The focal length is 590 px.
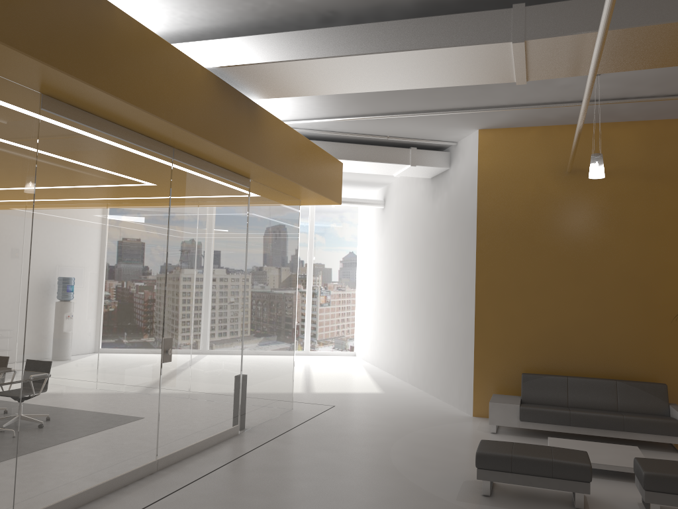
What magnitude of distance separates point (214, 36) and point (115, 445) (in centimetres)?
418

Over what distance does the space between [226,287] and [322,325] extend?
32.3 ft

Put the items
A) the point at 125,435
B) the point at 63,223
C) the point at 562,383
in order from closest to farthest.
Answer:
the point at 63,223
the point at 125,435
the point at 562,383

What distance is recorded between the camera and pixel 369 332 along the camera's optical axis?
612 inches

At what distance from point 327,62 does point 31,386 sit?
377cm

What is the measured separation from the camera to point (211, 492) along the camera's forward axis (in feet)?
17.5

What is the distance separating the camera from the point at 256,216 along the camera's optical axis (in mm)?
7879

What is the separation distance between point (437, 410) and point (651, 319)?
3449 mm

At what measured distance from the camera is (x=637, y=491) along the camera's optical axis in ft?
18.9

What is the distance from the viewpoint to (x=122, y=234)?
536cm

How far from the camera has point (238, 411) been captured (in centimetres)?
748

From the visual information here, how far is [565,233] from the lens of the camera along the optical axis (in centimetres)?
882

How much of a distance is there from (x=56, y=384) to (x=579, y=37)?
5.08 m

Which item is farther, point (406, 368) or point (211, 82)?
point (406, 368)

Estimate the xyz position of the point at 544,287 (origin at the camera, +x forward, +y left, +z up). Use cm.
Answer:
(887, -310, -49)

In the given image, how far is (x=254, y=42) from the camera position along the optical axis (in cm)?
575

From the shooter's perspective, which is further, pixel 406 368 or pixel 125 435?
pixel 406 368

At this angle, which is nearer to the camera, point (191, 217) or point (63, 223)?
point (63, 223)

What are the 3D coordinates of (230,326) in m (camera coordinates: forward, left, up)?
(7.26, 1.35, -0.89)

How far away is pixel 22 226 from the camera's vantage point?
4.31 meters

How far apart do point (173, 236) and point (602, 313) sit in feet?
20.3

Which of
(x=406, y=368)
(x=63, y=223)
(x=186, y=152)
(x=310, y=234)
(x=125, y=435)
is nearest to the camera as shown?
(x=63, y=223)

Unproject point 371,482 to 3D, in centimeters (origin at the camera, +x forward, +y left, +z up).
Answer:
(576, -32, -224)
